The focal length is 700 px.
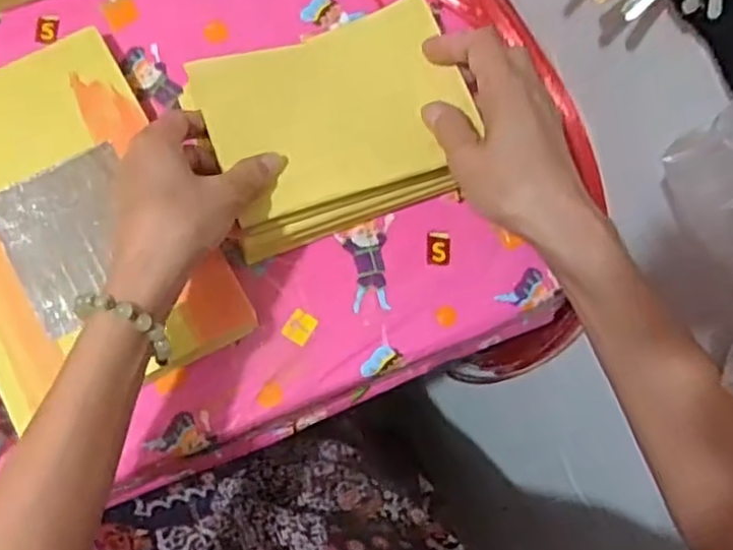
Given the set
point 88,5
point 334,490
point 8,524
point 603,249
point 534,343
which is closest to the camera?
point 8,524

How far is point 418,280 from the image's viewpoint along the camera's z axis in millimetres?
479

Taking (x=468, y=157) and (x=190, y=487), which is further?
(x=190, y=487)

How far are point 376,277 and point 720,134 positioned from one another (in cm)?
20.4

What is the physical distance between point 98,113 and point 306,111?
0.455 ft

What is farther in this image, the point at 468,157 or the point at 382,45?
the point at 382,45

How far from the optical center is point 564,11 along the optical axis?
496 millimetres

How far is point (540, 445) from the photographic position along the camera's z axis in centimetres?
76.6

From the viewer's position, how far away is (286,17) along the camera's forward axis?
512mm

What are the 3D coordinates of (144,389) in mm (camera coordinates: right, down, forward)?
(-140, 73, 424)

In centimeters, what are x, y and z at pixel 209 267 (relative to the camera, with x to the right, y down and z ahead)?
(-9.8, -0.4, 43.0)

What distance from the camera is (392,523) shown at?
0.570m

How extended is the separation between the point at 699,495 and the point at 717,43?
8.86 inches

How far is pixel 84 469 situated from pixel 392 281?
244 mm

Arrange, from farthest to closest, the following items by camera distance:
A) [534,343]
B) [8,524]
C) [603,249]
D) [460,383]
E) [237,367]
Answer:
[460,383] → [534,343] → [237,367] → [603,249] → [8,524]

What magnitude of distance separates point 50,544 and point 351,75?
1.074 feet

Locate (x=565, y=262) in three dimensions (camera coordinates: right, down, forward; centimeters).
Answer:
(9.9, -0.5, 37.8)

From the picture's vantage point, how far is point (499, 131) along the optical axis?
0.397 m

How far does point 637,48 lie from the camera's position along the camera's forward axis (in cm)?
44.7

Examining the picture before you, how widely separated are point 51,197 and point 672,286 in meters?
0.405

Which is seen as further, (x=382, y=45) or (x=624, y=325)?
(x=382, y=45)

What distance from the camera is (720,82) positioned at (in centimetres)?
39.8

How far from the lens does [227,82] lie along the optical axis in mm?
444
